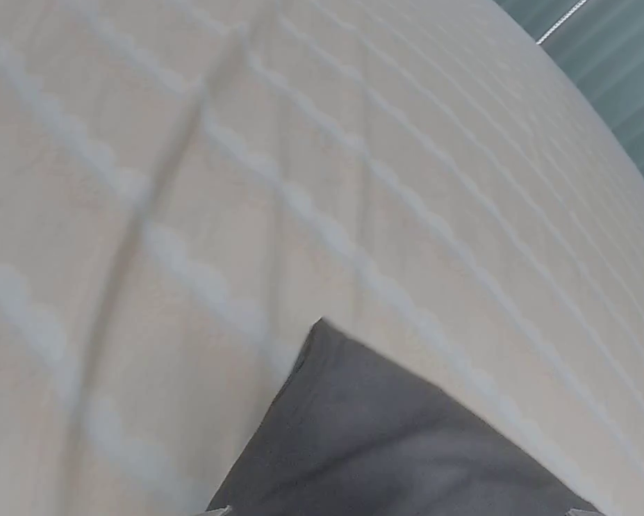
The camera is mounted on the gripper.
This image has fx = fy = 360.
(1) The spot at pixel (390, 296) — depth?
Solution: It's about 0.215 m away.
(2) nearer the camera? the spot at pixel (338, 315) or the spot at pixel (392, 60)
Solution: The spot at pixel (338, 315) is in front.
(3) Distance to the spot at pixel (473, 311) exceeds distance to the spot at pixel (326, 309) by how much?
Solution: About 0.044 m.
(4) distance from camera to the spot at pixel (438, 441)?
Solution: Approximately 0.168 m.
